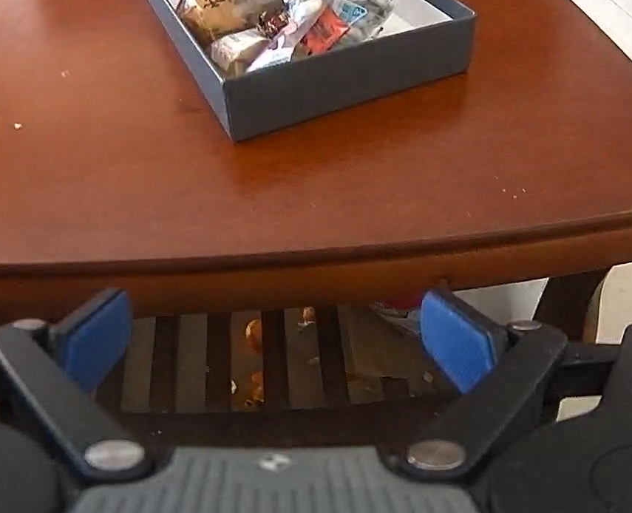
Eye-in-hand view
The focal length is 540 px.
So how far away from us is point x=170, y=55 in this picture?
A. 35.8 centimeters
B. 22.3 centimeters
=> A
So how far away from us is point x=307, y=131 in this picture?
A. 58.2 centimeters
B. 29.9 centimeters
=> B
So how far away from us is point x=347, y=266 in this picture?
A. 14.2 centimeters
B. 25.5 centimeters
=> B
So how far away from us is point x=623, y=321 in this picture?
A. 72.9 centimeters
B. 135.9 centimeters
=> A
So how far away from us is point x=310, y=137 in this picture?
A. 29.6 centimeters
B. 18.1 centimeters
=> A
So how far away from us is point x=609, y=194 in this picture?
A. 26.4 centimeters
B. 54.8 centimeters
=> A
